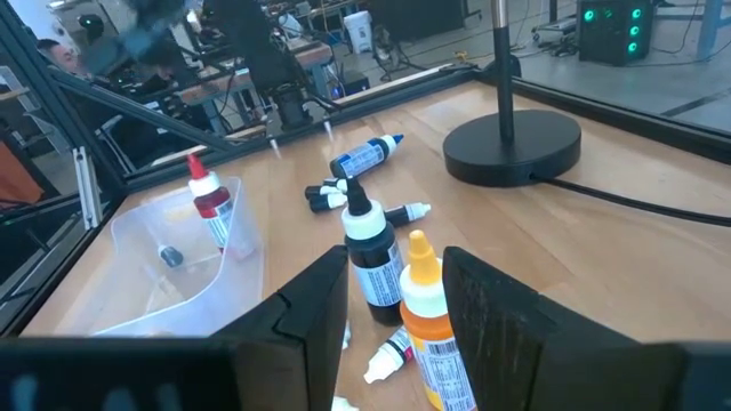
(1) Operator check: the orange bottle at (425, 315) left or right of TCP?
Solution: right
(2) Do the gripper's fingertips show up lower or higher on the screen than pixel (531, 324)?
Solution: Higher.
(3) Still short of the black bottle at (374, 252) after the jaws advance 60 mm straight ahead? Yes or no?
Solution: Yes.
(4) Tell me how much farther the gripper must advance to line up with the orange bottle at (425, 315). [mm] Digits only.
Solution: 47
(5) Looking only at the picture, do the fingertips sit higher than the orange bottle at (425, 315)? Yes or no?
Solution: Yes.
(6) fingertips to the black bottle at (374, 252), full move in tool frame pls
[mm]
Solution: left 4, down 56, forward 118
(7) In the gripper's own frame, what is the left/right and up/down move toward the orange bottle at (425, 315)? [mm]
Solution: right 18, down 51
